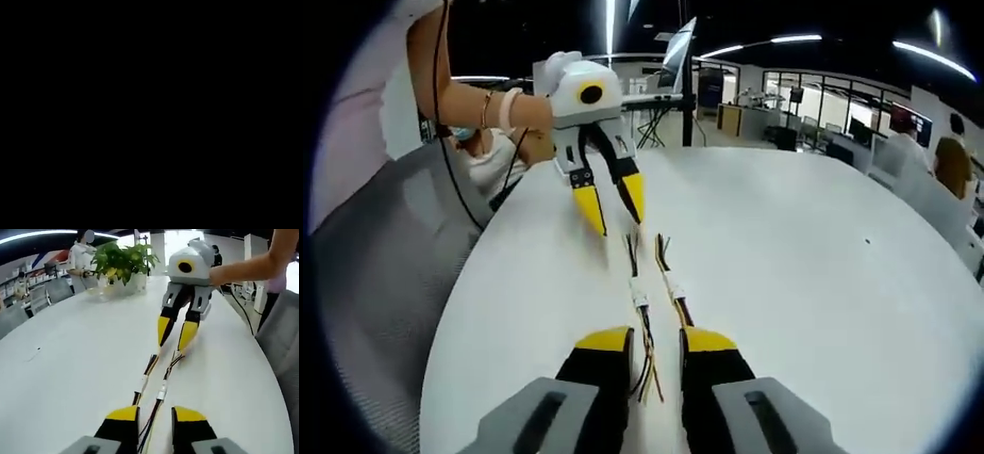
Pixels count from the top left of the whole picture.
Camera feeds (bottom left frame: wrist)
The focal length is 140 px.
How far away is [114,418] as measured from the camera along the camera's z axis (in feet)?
0.268

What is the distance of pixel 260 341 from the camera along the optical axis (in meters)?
0.269

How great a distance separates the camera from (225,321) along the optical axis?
378 mm

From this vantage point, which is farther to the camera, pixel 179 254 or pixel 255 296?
pixel 255 296

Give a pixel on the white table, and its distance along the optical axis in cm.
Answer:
[50, 377], 21.1 cm

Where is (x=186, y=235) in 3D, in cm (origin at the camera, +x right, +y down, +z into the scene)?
(142.0, -433.3, 410.9)

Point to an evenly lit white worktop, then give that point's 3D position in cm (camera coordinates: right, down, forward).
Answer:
[69, 377], at (-14.9, 6.5, 21.2)

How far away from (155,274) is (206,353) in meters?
5.884

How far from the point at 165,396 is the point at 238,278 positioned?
320mm

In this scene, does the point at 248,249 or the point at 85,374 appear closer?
the point at 85,374

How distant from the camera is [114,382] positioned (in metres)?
0.204

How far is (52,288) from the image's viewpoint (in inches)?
79.00

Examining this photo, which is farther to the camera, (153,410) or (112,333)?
(112,333)

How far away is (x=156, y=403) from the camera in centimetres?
16.7

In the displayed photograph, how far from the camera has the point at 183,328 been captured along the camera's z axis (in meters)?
0.206

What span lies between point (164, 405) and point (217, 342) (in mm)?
196

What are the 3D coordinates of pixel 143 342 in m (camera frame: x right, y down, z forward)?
(-0.013, 0.004, 0.297)

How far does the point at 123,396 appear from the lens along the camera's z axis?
0.588 feet

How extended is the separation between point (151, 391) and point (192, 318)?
0.424 feet
